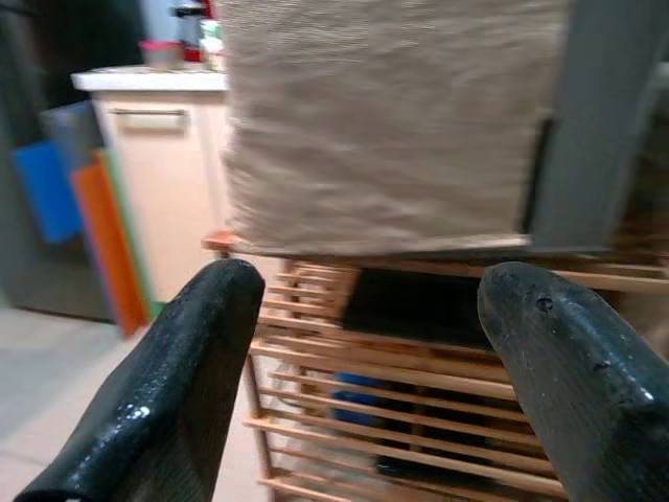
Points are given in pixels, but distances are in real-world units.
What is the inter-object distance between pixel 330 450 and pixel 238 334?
921 mm

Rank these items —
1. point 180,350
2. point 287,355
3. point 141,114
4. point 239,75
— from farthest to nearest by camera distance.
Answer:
point 141,114 > point 287,355 > point 239,75 > point 180,350

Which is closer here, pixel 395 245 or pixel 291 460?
pixel 395 245

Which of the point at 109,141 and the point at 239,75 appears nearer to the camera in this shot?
the point at 239,75

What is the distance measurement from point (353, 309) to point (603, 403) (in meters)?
0.658

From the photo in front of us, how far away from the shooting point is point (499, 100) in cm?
39.4

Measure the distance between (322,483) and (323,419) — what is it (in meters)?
0.156

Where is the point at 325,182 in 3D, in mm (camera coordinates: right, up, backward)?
(-10, 67, -452)

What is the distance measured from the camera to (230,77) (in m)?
0.429

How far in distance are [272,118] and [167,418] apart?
40.8 centimetres

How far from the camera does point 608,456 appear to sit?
61mm

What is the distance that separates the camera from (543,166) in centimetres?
42.0

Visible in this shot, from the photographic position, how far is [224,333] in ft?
0.247

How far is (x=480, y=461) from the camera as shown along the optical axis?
706 millimetres

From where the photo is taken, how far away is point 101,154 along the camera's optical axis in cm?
109.0

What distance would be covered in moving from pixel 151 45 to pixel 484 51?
0.873 m

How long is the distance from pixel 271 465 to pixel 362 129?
0.693 metres

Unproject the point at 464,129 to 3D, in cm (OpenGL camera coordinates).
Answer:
(12.5, 11.2, -40.9)

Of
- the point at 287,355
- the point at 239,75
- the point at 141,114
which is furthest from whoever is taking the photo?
the point at 141,114

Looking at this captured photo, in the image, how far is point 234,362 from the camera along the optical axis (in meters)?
0.083

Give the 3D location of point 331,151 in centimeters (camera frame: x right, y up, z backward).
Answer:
(-0.4, 9.7, -43.5)

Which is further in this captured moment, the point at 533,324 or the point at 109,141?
the point at 109,141

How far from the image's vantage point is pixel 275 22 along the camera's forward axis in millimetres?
395
